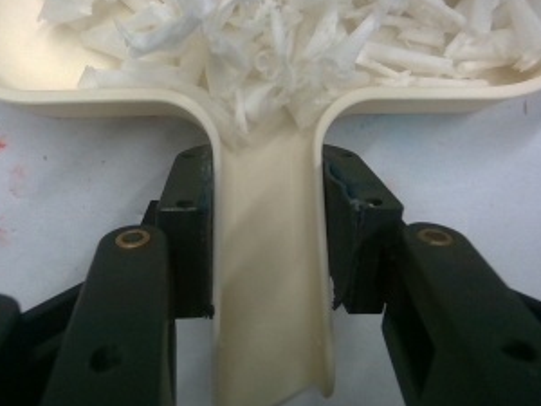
What is the depth value of the white shreds at column 312, row 42?

10.2cm

Depth of the spot at pixel column 516, row 80 from the viewer?

10.8cm

how far away is the spot at pixel column 485, row 136 from the camera in this shot

11.7cm

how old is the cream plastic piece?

Can't tell its age from the photo.

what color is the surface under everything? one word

White

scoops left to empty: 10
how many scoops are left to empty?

10 scoops left

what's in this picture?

A black two-fingered gripper is holding the handle of a cream dustpan-like scoop with a pile of white shreds in it.

Depth estimate for the spot at pixel column 201, row 249, please.

7.2cm

